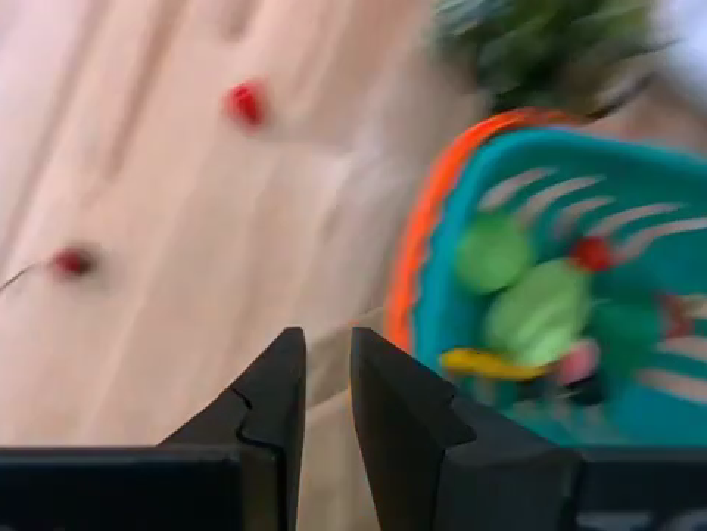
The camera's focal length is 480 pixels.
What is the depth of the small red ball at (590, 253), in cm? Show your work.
Physical span ≈ 2.4 cm
Edge pixels: (583, 237), (599, 270)
Apparent span = √((599 - 583)² + (270 - 237)²) = 37 px
Distance from the camera = focal length × physical span / apparent span = 480 × 2.4 / 37 = 31.1 cm
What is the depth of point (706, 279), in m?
0.303
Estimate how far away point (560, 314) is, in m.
0.283
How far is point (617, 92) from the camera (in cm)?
26.1
